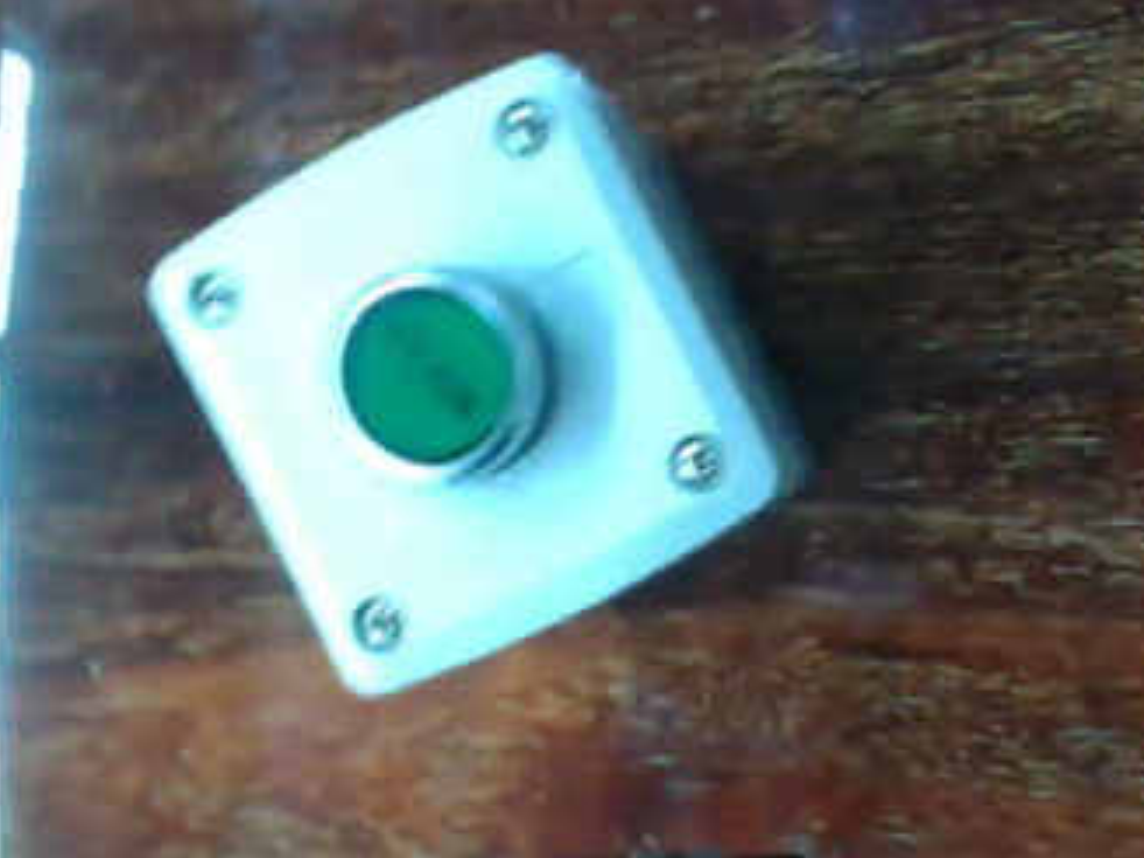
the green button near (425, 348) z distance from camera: 8.2 inches
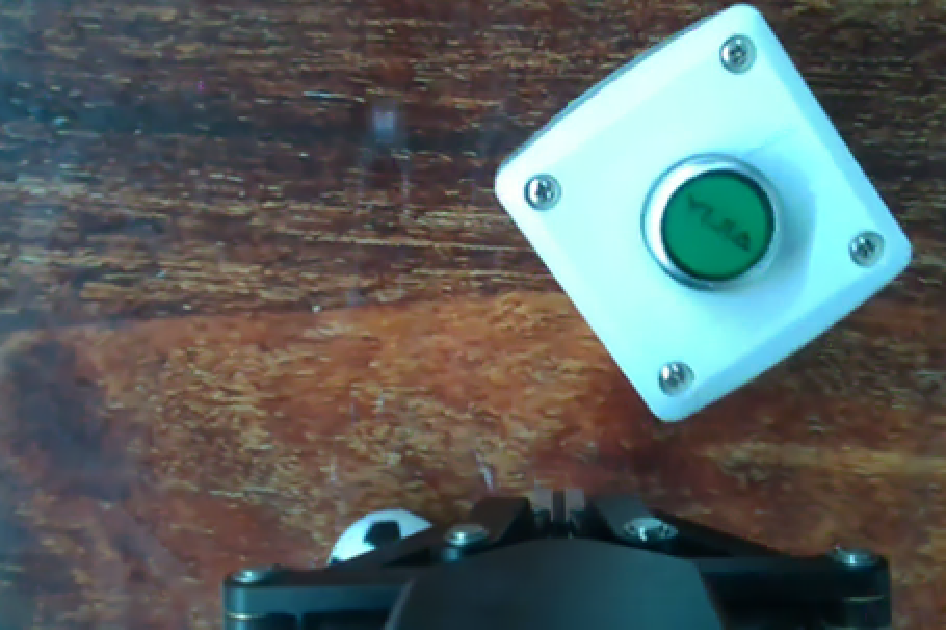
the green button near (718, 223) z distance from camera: 7.7 inches
